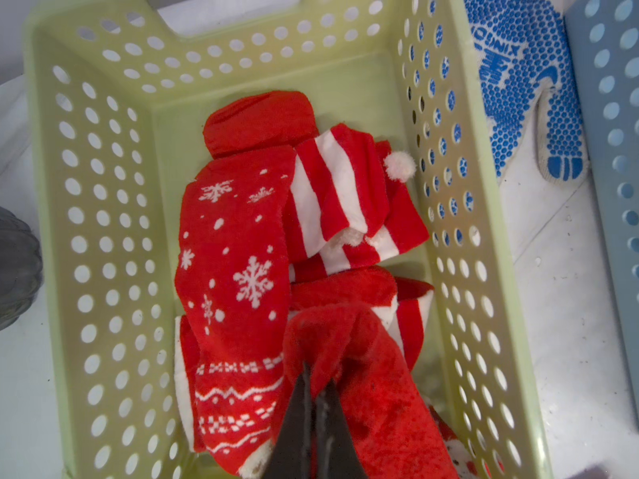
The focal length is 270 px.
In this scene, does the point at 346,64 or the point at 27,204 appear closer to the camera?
the point at 346,64

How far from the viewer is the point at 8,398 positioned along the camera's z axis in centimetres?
22.4

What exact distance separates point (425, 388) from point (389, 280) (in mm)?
86

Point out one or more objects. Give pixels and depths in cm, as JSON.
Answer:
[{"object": "red sock", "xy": [354, 344], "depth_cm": 9.5}, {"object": "green basket", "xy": [106, 256], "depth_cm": 15.7}]

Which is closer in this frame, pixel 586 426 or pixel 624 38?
pixel 624 38

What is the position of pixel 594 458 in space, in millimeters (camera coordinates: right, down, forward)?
(176, 132, 176)

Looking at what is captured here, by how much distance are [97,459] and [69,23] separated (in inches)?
8.31

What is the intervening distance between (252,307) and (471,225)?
0.106 m

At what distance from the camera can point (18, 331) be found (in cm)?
22.4

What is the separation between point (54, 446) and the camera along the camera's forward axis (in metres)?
0.218

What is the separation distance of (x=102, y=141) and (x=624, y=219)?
317 mm

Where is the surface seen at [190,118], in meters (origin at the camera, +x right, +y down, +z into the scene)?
(-0.101, -0.089, 0.209)

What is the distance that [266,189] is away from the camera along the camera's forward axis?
5.91 inches

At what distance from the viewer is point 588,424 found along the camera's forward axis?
0.177 metres

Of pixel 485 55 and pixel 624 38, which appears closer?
pixel 624 38

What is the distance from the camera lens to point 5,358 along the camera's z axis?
225 mm

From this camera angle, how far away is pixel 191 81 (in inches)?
7.55

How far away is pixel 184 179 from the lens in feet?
0.684
